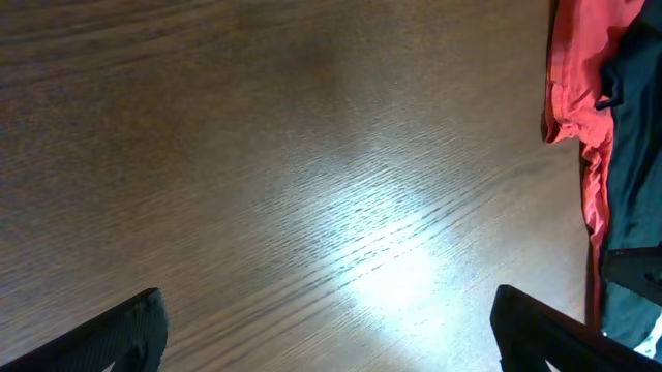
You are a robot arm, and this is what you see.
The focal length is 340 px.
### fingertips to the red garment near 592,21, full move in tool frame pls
right 203 millimetres / up 74 millimetres / forward 220 millimetres

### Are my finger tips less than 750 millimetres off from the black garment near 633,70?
yes

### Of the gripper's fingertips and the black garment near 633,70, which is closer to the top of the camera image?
the black garment near 633,70

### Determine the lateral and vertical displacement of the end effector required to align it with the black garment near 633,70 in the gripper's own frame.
right 245 millimetres / up 38 millimetres

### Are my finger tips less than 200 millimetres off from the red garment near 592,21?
no

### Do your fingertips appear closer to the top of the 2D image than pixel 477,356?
yes

